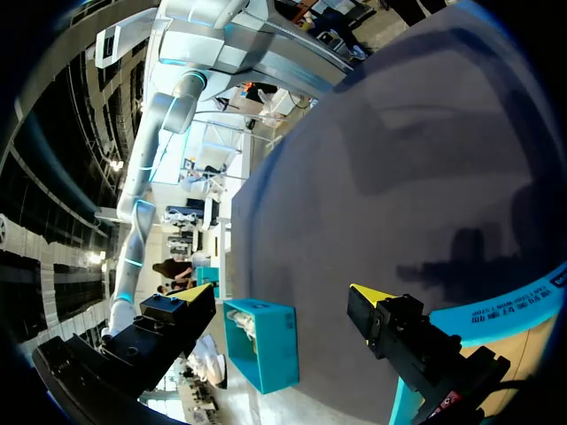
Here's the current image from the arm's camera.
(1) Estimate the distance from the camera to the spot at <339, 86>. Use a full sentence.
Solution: From where the picture was taken, the spot at <339, 86> is about 464 mm away.
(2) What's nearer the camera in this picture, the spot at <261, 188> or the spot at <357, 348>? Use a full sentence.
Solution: Looking at the spot at <261, 188> and the spot at <357, 348>, what sits nearer the lens is the spot at <357, 348>.
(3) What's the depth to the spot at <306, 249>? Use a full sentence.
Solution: The distance between the lens and the spot at <306, 249> is 539 mm.
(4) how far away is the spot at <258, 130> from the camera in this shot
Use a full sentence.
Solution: The spot at <258, 130> appears at a camera distance of 3209 mm.
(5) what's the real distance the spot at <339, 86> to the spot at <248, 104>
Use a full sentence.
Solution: The real-world distance between the spot at <339, 86> and the spot at <248, 104> is approximately 2730 mm.
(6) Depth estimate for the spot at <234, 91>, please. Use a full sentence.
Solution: The distance from the camera to the spot at <234, 91> is 2472 mm.
